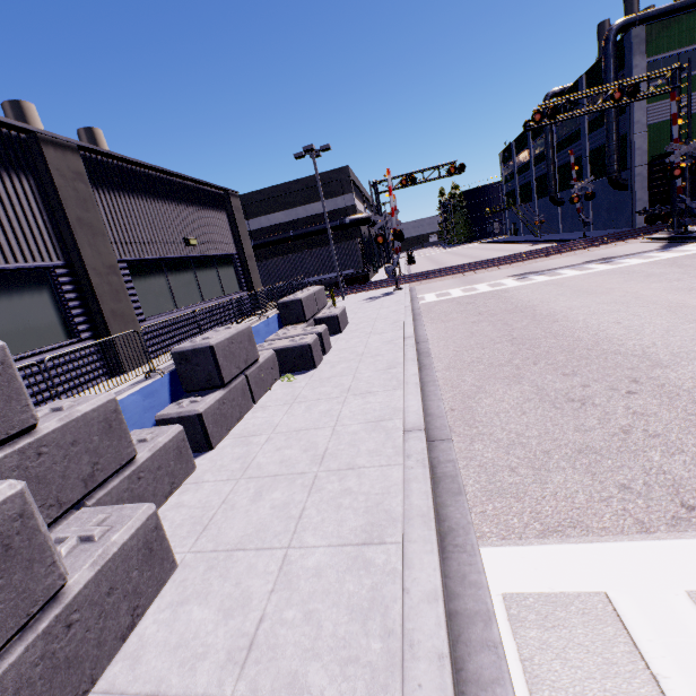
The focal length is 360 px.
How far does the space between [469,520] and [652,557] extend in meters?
1.58

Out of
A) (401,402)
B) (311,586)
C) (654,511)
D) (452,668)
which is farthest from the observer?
(401,402)

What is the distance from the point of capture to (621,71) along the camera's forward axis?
30027mm

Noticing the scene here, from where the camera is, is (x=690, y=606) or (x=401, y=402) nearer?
(x=690, y=606)

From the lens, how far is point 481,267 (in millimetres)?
26026

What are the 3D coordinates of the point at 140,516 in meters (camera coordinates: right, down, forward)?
(-2.11, 1.72, 3.66)

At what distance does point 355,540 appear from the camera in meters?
3.85

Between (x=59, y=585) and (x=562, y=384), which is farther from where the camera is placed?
(x=562, y=384)

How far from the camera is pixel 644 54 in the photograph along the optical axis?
28142 millimetres

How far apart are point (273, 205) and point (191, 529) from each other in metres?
35.6

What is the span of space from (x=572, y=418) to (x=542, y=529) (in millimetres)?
2513

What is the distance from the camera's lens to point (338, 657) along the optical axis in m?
2.77

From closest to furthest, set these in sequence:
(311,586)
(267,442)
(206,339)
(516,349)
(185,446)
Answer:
(311,586) < (185,446) < (267,442) < (206,339) < (516,349)

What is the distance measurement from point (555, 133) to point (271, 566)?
2176 inches

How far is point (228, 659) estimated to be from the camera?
9.56ft

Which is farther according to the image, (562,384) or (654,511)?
(562,384)

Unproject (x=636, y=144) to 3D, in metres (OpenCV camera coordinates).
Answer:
(23.59, -16.68, 29.79)

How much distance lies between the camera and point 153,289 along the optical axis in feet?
32.2

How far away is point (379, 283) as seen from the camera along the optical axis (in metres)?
31.6

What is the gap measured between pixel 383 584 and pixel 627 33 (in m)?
42.4

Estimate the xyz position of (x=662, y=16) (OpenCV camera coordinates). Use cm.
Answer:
(2435, -2569, 2815)

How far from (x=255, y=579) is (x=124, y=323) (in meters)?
6.88

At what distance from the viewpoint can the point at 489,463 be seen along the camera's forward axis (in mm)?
5059
